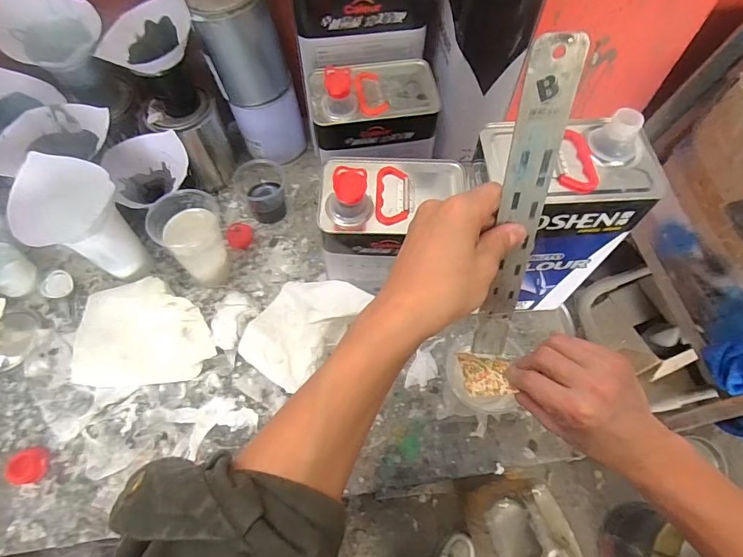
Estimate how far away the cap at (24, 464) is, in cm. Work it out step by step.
Edges: (5, 466), (49, 466)
Actual span ≈ 5.3 cm
Span in the image = 49 − 5 = 44 px
Focal length ≈ 430 px
Distance from the camera = focal length × actual span ÷ span in the image = 430 × 5.3 ÷ 44 = 51.8 cm
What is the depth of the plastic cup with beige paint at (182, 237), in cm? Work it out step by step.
Edges: (201, 190), (202, 285)
Actual span ≈ 12.9 cm
Span in the image = √((202 − 201)² + (285 − 190)²) = 95 px
Distance from the camera = focal length × actual span ÷ span in the image = 430 × 12.9 ÷ 95 = 58.4 cm
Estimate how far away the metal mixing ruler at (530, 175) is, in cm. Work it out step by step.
Edges: (564, 31), (476, 352)
Actual span ≈ 25.5 cm
Span in the image = √((564 − 476)² + (352 − 31)²) = 333 px
Distance from the camera = focal length × actual span ÷ span in the image = 430 × 25.5 ÷ 333 = 32.9 cm
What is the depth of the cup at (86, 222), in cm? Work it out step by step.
Edges: (6, 204), (148, 254)
Actual span ≈ 19.7 cm
Span in the image = √((148 − 6)² + (254 − 204)²) = 151 px
Distance from the camera = focal length × actual span ÷ span in the image = 430 × 19.7 ÷ 151 = 56.1 cm
